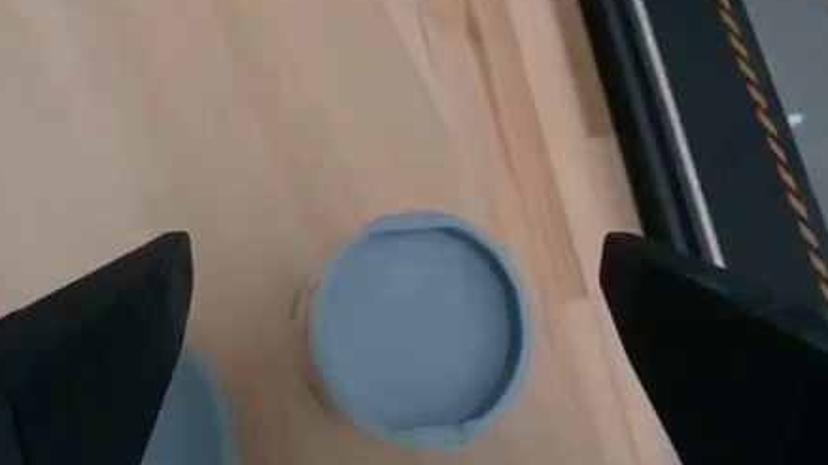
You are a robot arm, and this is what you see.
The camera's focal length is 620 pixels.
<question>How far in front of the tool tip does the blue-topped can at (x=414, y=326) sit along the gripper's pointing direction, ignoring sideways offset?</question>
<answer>Approximately 54 mm.</answer>
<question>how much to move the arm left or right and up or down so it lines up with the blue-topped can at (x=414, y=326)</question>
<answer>Right by 9 mm / down by 55 mm.</answer>
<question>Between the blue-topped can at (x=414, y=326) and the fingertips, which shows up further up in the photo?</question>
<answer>The fingertips.</answer>
